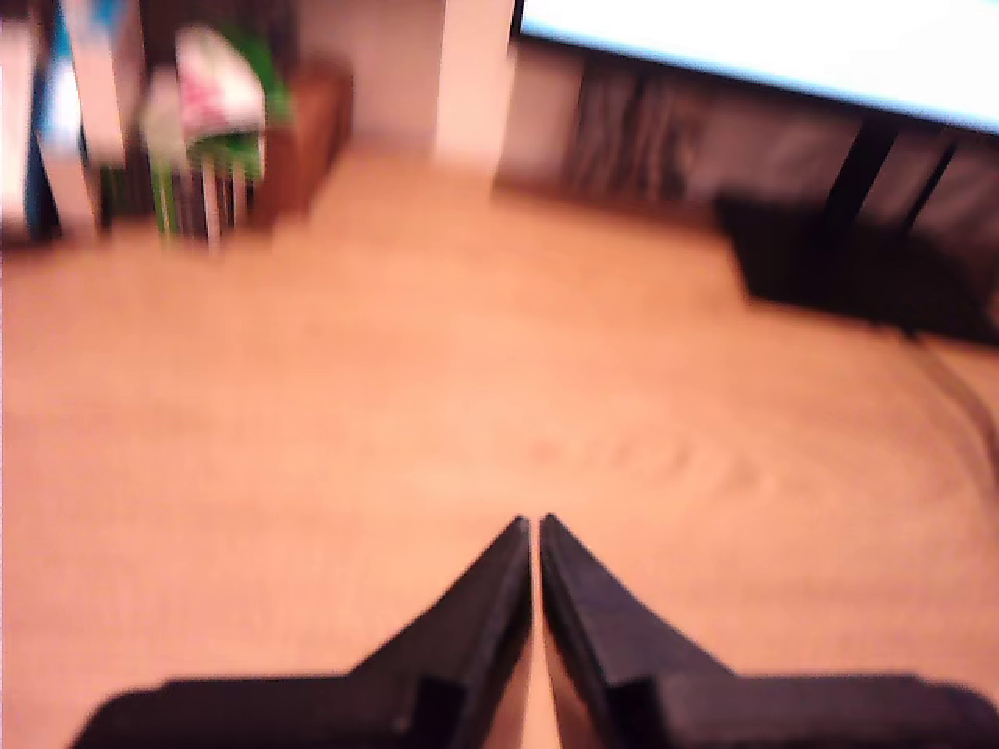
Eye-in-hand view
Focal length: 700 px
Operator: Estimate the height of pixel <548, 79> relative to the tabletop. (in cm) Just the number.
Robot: 6.9
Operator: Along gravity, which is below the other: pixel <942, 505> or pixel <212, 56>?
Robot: pixel <942, 505>
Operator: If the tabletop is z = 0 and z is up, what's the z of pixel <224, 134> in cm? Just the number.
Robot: 6.1
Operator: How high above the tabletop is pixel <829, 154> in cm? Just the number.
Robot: 4.7
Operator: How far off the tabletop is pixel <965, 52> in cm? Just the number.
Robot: 15.5
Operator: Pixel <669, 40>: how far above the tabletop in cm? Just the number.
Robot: 13.0
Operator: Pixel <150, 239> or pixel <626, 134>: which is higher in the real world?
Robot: pixel <626, 134>
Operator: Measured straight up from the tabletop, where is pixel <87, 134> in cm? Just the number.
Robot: 6.2
